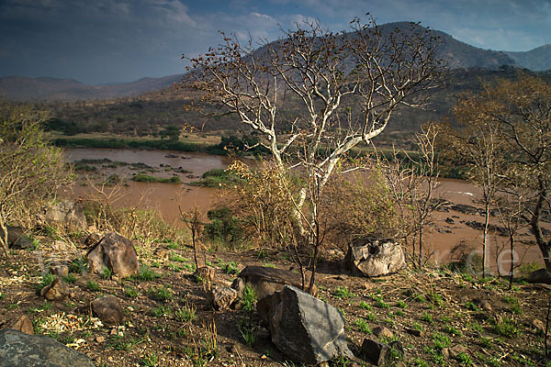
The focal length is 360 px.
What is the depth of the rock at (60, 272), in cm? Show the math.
Opposite edges: (50, 271), (68, 271)
Real span ~ 21.6 cm
Apparent span = 68 - 50 = 18 px
Distance = focal length * real span / apparent span = 360 * 21.6 / 18 = 432.0 cm
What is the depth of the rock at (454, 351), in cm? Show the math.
Opposite edges: (443, 354), (466, 348)
Real span ~ 24.3 cm
Apparent span = sqrt((466 - 443)**2 + (354 - 348)**2) = 24 px
Distance = focal length * real span / apparent span = 360 * 24.3 / 24 = 364.5 cm
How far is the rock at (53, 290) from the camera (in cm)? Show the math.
Opposite edges: (40, 291), (70, 291)
Real span ~ 30.4 cm
Apparent span = 70 - 40 = 30 px
Distance = focal length * real span / apparent span = 360 * 30.4 / 30 = 364.8 cm
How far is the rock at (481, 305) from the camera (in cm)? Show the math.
Opposite edges: (472, 300), (492, 308)
Real span ~ 30.2 cm
Apparent span = sqrt((492 - 472)**2 + (308 - 300)**2) = 22 px
Distance = focal length * real span / apparent span = 360 * 30.2 / 22 = 494.2 cm
